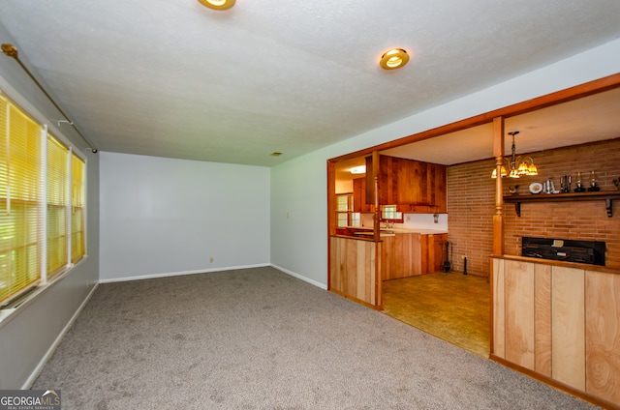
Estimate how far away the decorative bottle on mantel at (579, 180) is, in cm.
411.5
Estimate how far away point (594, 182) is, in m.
4.00
